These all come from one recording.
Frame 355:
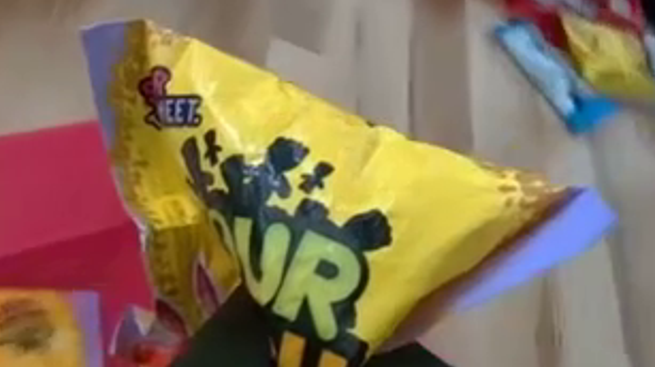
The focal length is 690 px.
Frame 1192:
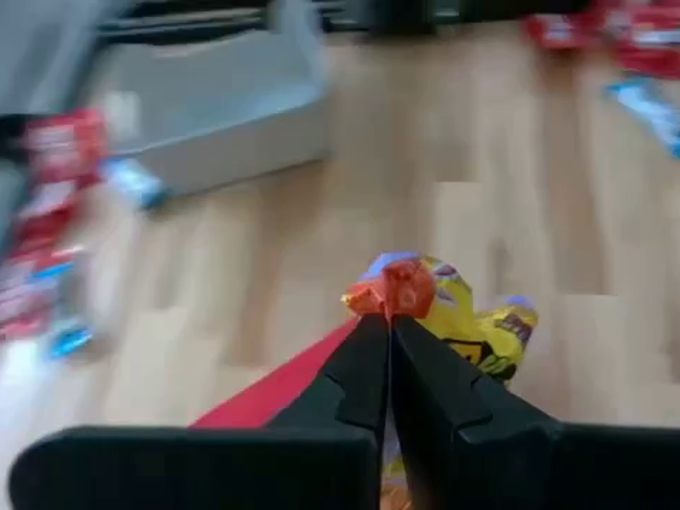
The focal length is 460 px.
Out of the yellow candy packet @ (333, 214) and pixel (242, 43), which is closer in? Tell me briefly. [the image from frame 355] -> The yellow candy packet @ (333, 214), it seems.
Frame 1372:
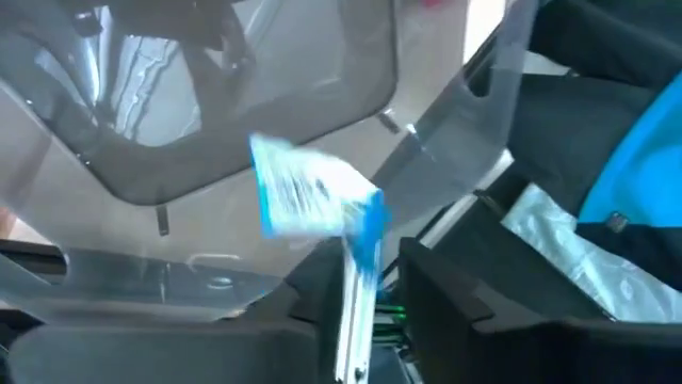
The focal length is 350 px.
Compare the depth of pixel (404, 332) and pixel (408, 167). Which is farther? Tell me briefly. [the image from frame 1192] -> That's pixel (408, 167).
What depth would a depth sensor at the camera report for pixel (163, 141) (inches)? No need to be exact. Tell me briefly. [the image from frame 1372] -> Around 7 inches.
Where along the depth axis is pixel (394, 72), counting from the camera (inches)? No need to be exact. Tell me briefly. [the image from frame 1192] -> Close to 19 inches.
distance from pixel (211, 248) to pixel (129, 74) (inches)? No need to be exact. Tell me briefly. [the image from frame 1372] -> About 5 inches apart.
